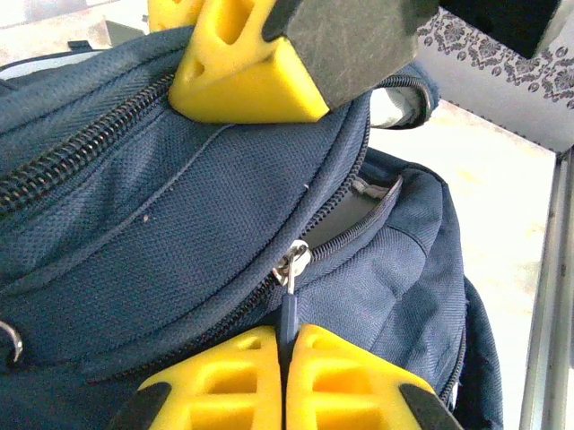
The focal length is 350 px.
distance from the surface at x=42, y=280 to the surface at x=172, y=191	3.4cm
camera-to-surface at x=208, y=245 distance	8.0cm
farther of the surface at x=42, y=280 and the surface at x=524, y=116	the surface at x=524, y=116
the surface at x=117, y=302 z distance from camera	7.7cm
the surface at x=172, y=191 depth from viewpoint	8.3cm
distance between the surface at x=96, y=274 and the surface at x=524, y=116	68.3cm
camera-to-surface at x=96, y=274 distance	7.7cm
